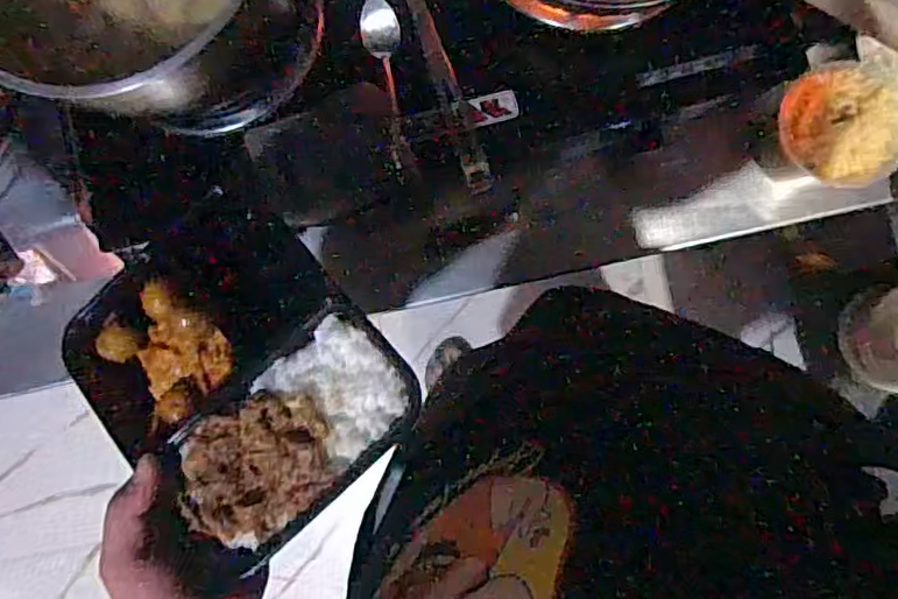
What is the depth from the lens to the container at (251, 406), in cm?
45.3
